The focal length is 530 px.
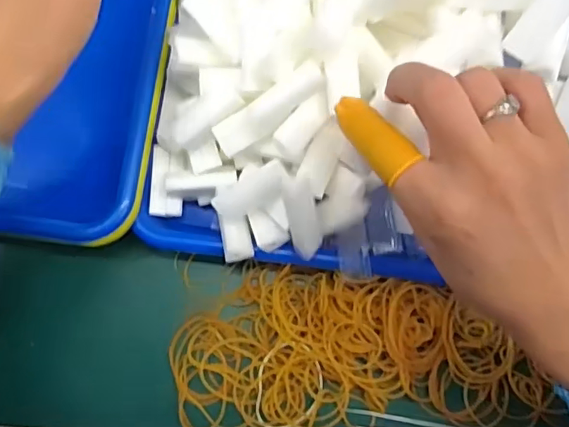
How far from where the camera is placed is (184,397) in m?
0.34

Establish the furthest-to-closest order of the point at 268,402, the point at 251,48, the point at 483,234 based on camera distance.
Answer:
the point at 268,402, the point at 251,48, the point at 483,234

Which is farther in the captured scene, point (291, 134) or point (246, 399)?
point (246, 399)

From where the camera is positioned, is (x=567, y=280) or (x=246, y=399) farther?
(x=246, y=399)

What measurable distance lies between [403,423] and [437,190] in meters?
0.19

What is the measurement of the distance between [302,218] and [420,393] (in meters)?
0.14

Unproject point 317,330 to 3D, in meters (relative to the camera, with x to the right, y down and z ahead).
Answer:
(0.021, 0.074, 0.336)

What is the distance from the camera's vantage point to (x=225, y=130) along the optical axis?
30.8 cm

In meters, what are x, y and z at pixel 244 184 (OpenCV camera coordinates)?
(-0.024, -0.017, 0.316)

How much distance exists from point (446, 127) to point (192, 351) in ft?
0.73

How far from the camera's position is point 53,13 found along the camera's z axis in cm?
25.9

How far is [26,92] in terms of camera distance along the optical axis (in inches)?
10.35

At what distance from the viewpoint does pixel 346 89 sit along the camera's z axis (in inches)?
11.39

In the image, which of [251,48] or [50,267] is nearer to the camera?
[251,48]

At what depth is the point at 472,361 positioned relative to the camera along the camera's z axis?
0.35 metres

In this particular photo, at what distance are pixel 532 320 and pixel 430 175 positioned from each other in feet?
0.26

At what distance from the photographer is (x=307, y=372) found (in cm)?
33.5

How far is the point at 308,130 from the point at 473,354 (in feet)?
0.60

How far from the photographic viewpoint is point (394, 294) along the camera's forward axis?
33.4 cm

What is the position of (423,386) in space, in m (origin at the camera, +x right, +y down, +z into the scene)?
(0.089, 0.111, 0.343)

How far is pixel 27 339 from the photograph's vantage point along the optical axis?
34.7 centimetres

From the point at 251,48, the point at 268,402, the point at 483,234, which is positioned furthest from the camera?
the point at 268,402

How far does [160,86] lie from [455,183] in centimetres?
21.9
